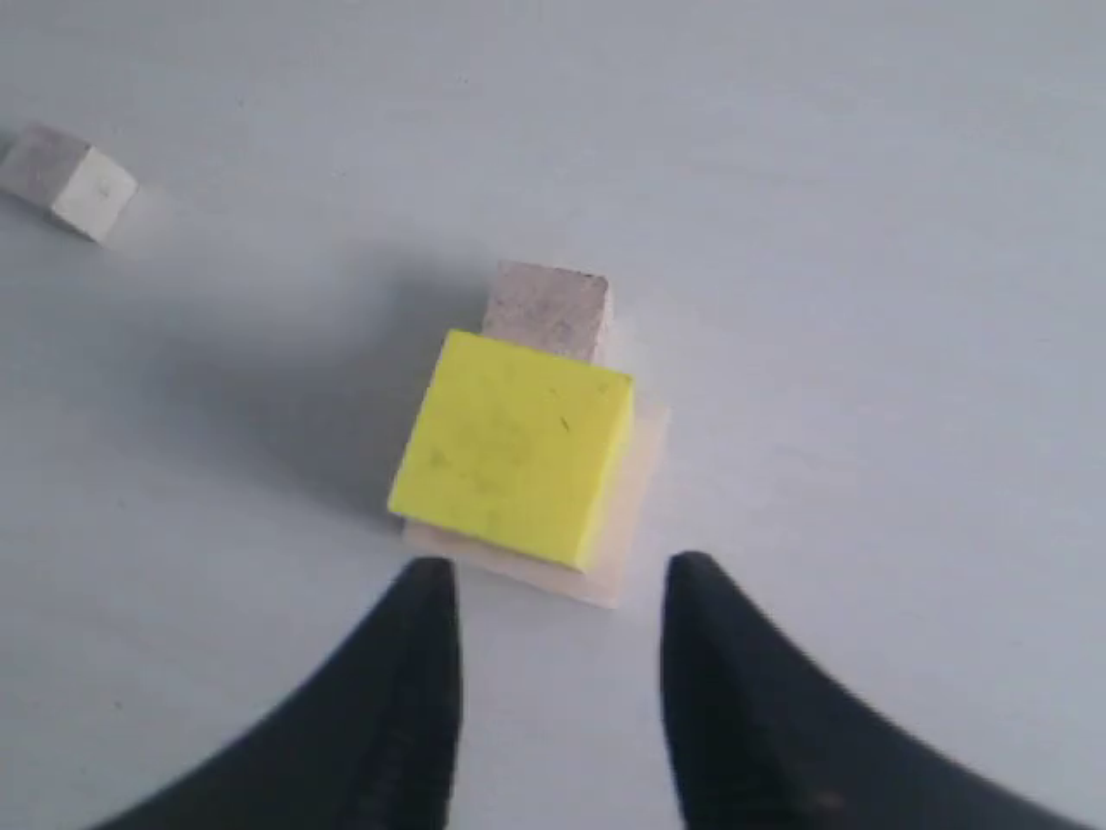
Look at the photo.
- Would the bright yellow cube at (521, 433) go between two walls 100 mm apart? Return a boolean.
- True
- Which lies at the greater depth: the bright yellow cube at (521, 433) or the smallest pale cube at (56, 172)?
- The smallest pale cube
